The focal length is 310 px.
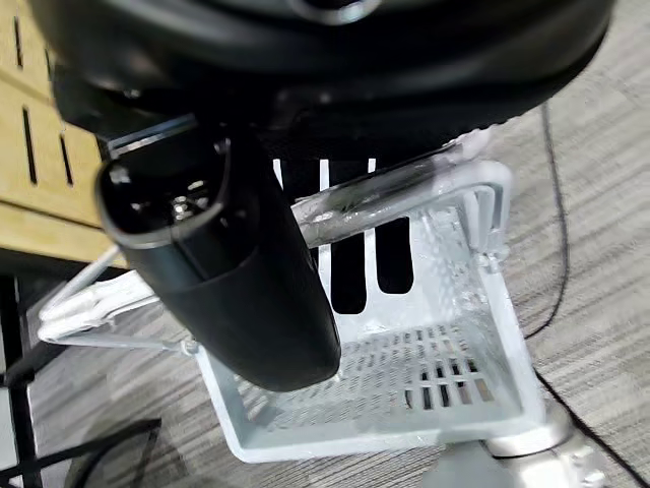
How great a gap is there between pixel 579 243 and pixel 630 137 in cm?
19.7

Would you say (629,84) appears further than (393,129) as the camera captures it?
Yes

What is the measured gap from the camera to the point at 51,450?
0.930 metres

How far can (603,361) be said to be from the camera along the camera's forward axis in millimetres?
484

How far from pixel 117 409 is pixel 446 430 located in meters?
0.948

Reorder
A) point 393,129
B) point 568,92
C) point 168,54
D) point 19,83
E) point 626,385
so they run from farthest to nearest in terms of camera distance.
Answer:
point 19,83
point 568,92
point 626,385
point 393,129
point 168,54

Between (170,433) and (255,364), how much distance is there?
906mm

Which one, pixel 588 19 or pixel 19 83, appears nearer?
pixel 588 19

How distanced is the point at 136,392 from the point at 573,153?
1146mm

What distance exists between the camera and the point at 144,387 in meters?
0.829

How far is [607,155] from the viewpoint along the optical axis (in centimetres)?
52.2

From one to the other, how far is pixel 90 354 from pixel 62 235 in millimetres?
426

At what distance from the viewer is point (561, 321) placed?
514 millimetres

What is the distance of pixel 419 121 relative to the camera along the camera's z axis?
6.7 cm

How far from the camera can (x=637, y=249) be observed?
1.610ft

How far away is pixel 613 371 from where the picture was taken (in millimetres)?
477

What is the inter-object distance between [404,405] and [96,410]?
3.245ft

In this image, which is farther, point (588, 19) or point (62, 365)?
point (62, 365)

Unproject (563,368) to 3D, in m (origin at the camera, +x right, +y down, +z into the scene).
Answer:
(0.395, 0.193, 0.503)

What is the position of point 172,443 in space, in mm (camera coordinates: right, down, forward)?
(-379, 479, 763)

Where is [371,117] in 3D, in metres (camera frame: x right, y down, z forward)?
(0.010, -0.028, 0.063)

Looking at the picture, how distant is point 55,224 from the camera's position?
716mm

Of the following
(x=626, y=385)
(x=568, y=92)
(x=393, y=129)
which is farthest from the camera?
(x=568, y=92)
